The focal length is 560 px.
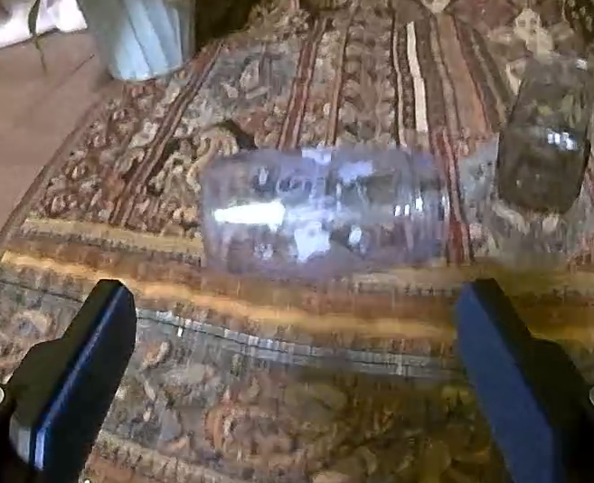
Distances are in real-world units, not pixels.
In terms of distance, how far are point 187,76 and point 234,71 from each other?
47mm

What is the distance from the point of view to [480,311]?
10.4cm

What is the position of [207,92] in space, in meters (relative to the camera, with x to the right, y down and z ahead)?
(-0.081, -0.133, 0.485)

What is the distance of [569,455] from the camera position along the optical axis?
70mm

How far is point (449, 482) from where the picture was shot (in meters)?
0.219

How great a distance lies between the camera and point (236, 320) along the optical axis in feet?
0.974

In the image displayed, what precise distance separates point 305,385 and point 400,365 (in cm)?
4.7

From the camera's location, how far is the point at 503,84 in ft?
1.463

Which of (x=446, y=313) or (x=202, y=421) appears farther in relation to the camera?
(x=446, y=313)

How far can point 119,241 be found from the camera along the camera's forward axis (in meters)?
0.351

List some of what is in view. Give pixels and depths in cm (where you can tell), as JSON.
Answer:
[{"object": "smoky glass cup", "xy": [547, 145]}, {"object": "patterned tablecloth", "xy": [303, 434], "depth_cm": 24.5}, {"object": "clear purple-tinted cup", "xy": [325, 213]}, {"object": "sunflower vase", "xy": [140, 9], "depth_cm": 46.3}]

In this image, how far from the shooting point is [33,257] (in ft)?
1.132

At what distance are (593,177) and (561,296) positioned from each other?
4.52 inches

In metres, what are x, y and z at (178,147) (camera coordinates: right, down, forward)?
(-0.093, -0.072, 0.422)

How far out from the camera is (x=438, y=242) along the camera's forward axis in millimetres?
295

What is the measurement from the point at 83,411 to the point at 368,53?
481 millimetres

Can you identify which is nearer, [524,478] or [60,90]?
[524,478]

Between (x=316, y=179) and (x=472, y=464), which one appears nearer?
(x=472, y=464)
